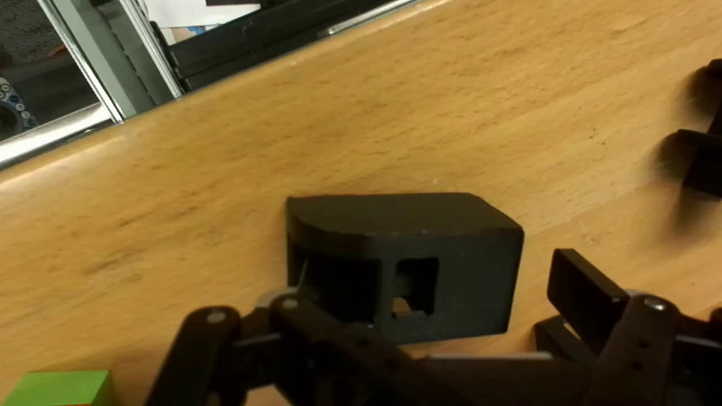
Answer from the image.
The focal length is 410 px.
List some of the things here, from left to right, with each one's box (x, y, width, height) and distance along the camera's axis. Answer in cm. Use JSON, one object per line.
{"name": "black plastic part", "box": [287, 193, 236, 150], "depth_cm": 15.2}
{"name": "black plastic part", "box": [534, 316, 62, 49], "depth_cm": 20.6}

